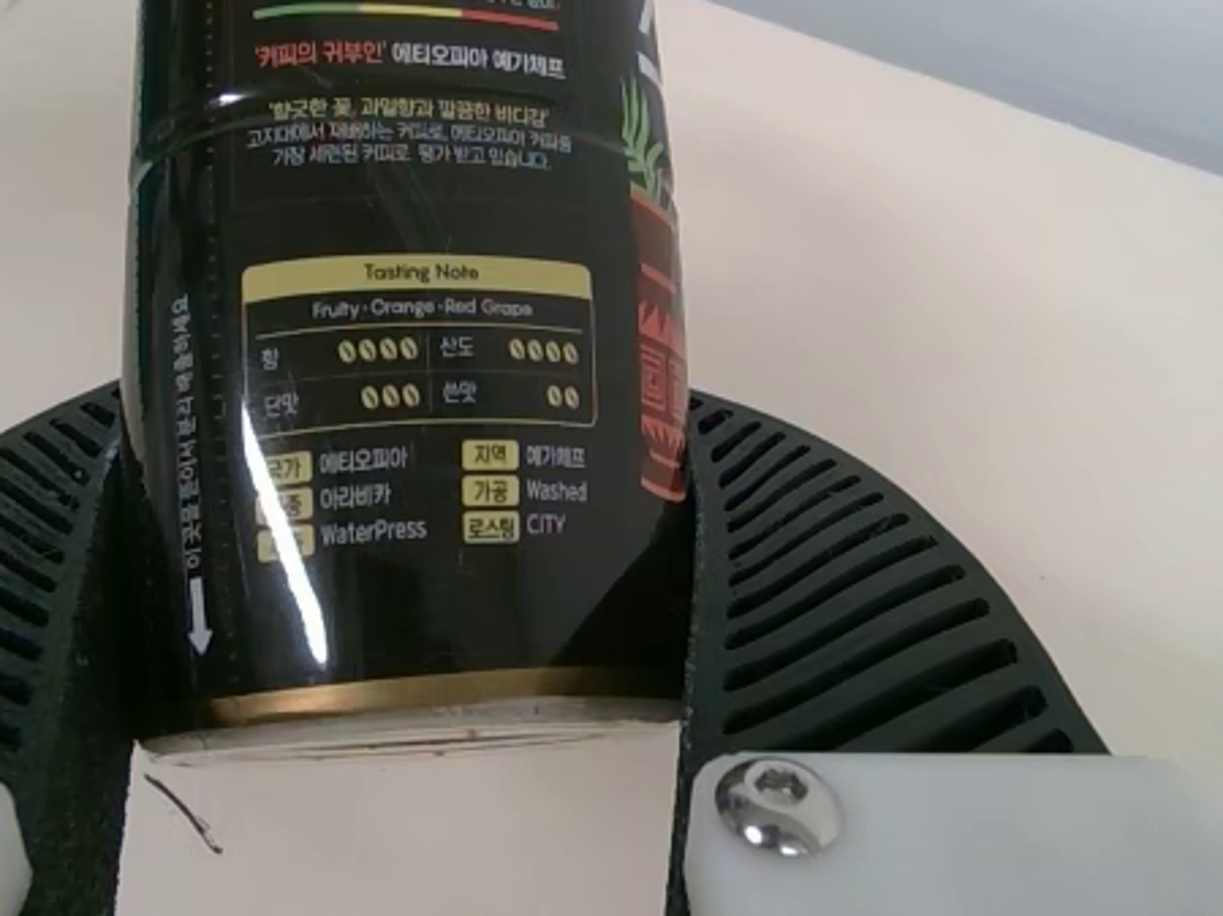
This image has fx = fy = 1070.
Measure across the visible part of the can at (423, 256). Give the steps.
Actual size ≈ 5.4 cm
Endpoints: (129, 262), (675, 252)
Size in pixels = sqrt((675 - 129)^2 + (262 - 252)^2) = 546 px
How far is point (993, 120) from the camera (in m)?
0.34
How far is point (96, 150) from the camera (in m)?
0.33
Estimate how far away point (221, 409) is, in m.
0.10
